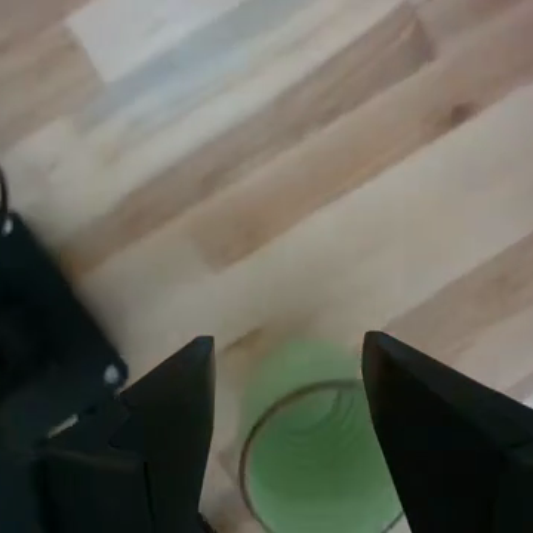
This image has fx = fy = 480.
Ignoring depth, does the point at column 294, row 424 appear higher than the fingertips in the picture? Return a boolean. false
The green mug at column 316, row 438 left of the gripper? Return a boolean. false
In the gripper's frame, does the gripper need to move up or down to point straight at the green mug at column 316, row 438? down
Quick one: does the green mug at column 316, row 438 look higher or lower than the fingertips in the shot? lower
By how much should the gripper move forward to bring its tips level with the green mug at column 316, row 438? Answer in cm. 16.5
